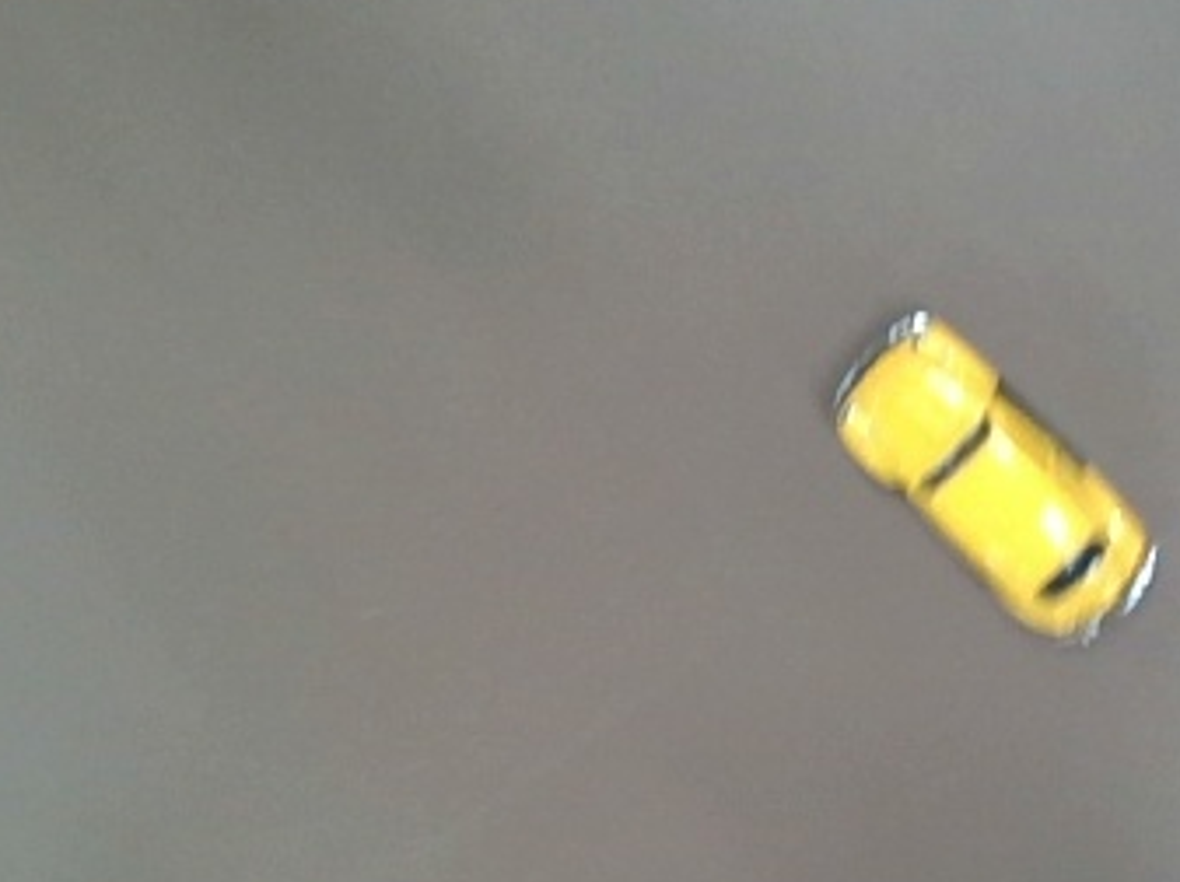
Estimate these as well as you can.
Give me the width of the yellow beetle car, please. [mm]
44 mm
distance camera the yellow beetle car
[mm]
402 mm
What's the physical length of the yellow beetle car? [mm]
113 mm
